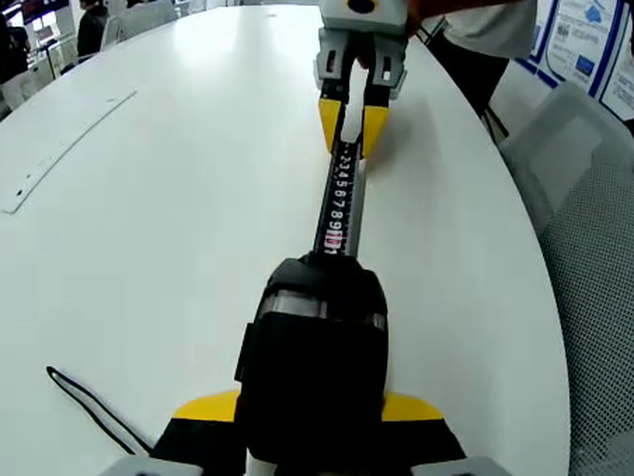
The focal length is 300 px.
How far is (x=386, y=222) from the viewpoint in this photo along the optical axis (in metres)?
0.229

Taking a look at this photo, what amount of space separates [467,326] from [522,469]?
11.2 centimetres

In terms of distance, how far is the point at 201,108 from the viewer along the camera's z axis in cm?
34.0

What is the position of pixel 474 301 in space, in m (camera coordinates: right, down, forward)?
(0.114, 0.044, 0.189)

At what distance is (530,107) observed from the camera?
1.700 m

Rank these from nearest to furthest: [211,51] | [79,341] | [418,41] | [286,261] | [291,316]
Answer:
[291,316]
[286,261]
[79,341]
[211,51]
[418,41]

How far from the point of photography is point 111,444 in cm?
10.5

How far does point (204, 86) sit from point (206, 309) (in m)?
0.378

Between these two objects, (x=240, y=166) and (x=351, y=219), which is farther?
(x=240, y=166)

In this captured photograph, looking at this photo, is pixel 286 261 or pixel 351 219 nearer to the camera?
pixel 286 261

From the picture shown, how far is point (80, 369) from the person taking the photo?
0.130m

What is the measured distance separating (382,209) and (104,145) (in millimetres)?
335

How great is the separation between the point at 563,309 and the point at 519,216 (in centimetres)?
11.0

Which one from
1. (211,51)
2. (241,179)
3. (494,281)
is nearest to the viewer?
(494,281)

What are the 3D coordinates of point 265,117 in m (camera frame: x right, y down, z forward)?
(-0.060, -0.143, 0.327)

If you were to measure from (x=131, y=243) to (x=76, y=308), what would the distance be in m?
0.067

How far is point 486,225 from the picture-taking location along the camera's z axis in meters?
0.241

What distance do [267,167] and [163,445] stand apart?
0.772ft

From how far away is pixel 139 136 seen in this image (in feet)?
0.972

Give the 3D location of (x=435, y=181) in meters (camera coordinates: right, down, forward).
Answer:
(0.116, -0.057, 0.273)

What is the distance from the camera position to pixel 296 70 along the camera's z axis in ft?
1.484

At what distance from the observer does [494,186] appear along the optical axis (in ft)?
0.935

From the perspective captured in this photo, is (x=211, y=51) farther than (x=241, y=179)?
Yes
